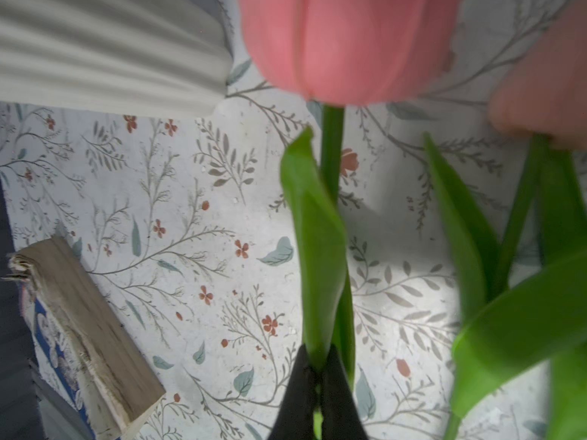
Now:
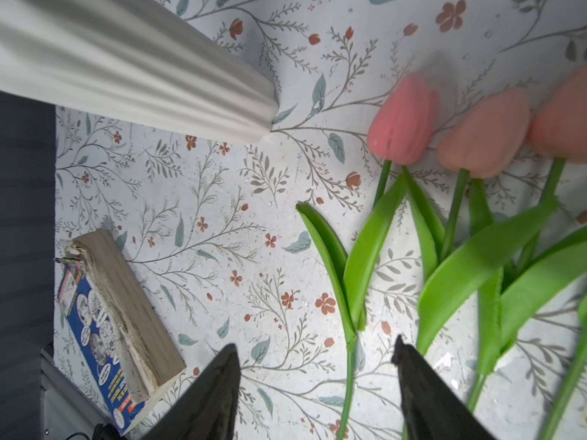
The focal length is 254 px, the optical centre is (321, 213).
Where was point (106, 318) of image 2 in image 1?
[67, 342]
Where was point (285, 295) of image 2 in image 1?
[267, 319]
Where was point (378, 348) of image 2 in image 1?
[393, 392]
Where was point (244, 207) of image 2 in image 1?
[205, 206]
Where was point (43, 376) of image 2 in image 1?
[36, 386]
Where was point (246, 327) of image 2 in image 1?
[225, 354]
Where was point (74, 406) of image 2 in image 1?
[68, 419]
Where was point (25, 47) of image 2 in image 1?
out of view
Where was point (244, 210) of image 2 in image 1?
[205, 210]
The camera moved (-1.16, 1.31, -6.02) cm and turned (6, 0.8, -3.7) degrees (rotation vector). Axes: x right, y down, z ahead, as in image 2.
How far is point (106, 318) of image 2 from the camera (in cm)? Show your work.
Match in image 1: (67, 342)
Lens distortion: small, but non-square pixels can throw off triangulation
Estimated depth: about 28.9 cm
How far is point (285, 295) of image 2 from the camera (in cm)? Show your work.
Match in image 1: (267, 319)
Lens distortion: small, but non-square pixels can throw off triangulation
Estimated depth: about 21.9 cm
